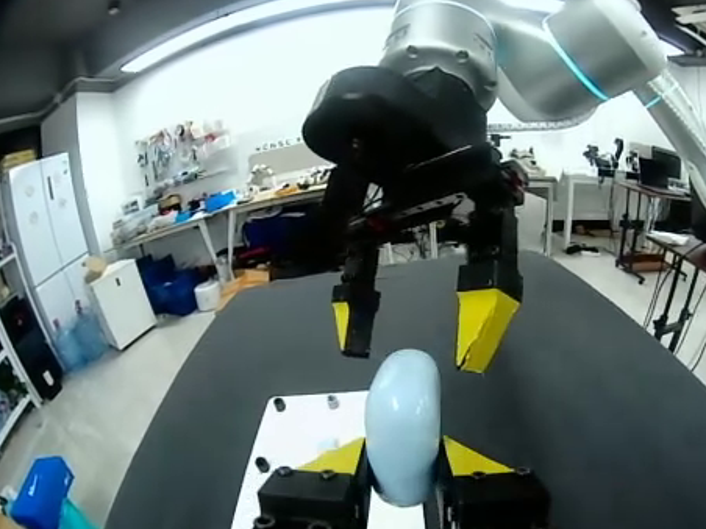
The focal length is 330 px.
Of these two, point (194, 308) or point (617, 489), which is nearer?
point (617, 489)

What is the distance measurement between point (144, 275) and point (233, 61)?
213.8 cm

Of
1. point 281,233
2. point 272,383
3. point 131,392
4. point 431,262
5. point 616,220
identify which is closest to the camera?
point 272,383

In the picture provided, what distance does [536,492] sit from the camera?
0.174 ft

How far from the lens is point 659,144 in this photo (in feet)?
8.009

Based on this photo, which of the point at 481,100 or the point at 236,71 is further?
the point at 236,71

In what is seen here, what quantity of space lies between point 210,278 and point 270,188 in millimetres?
959

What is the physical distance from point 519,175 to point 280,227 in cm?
235.9

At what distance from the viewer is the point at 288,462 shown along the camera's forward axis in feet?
0.842

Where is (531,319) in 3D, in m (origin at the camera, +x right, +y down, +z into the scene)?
(0.255, 0.073, 0.417)

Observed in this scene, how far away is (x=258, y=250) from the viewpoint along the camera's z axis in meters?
2.650

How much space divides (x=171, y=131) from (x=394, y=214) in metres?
3.514

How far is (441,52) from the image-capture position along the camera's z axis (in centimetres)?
18.8

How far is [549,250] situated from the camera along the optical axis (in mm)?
2286

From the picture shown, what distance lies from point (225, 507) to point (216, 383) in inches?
7.96

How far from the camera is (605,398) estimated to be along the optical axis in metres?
0.249

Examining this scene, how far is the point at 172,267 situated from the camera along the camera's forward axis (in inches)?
113.69

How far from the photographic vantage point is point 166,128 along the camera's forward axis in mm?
2808

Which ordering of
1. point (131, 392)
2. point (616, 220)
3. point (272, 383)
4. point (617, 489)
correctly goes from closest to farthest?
point (617, 489) → point (272, 383) → point (131, 392) → point (616, 220)

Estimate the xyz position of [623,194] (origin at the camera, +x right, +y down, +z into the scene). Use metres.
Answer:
(2.905, -0.935, 2.690)

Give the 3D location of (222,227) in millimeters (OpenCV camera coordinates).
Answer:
(-1205, -373, 2870)

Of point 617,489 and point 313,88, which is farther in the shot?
point 313,88

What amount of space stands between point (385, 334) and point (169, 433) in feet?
1.048
